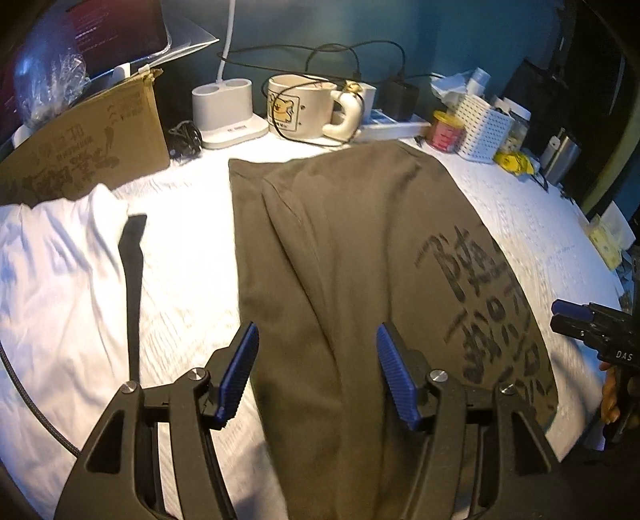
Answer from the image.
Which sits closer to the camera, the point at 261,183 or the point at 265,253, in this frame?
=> the point at 265,253
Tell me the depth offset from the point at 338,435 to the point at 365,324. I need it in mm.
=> 30 mm
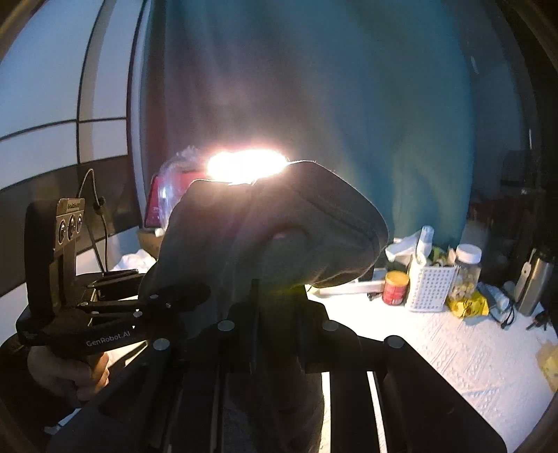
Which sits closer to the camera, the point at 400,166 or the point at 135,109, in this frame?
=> the point at 400,166
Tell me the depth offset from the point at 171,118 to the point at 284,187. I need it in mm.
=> -492 mm
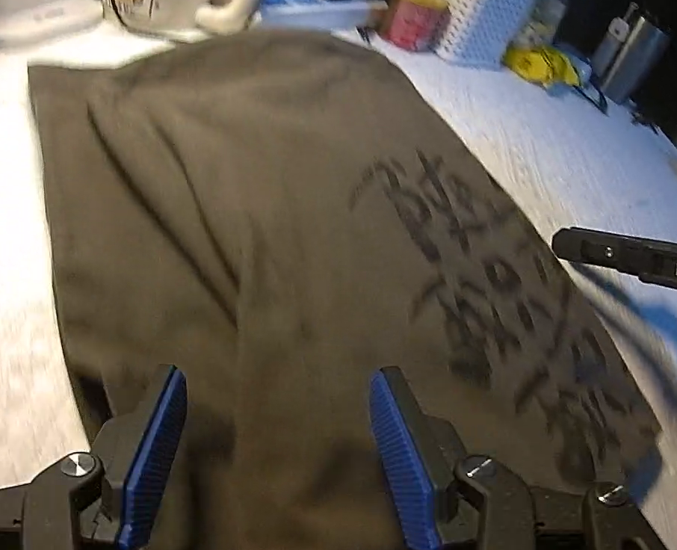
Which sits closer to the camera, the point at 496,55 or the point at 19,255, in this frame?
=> the point at 19,255
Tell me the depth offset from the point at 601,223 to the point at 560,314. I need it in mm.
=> -105 mm
